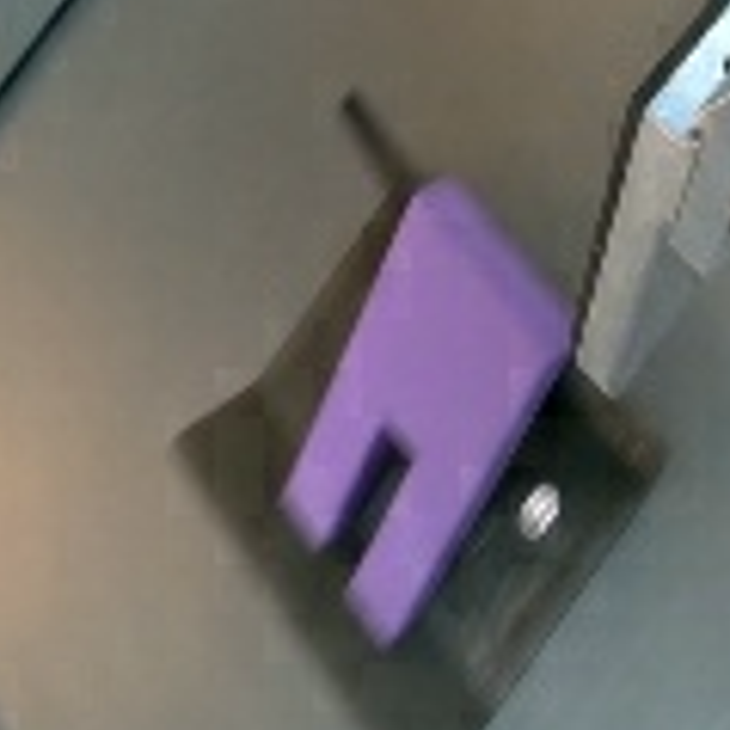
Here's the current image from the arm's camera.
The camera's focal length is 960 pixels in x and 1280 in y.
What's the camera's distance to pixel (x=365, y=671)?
0.307 m
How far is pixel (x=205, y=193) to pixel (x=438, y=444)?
0.143 m
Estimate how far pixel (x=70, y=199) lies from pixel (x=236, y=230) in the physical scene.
0.075 m
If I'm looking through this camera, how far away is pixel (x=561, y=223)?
0.340 m
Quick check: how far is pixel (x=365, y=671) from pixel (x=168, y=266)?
0.144 m
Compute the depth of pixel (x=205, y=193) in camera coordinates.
0.375 m
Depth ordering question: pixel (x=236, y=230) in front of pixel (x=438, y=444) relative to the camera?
No
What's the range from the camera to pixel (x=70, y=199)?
0.389 m
